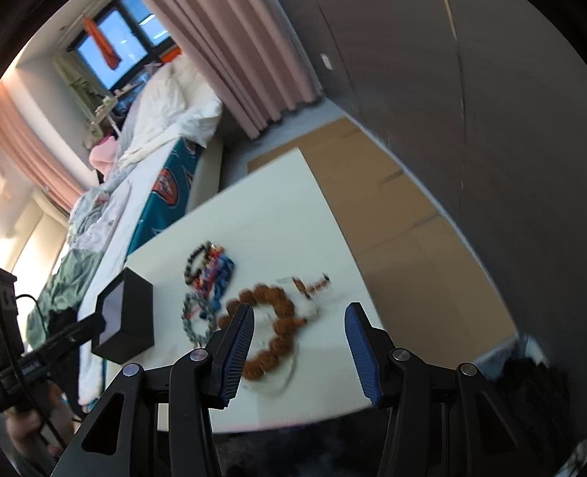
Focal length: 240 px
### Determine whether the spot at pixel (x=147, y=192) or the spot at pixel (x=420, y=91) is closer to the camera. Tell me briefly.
Pretty sure it's the spot at pixel (x=420, y=91).

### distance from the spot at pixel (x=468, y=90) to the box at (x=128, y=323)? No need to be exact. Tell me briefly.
About 0.69 m.

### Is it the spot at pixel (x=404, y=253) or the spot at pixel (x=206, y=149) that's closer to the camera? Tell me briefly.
Pretty sure it's the spot at pixel (x=404, y=253).

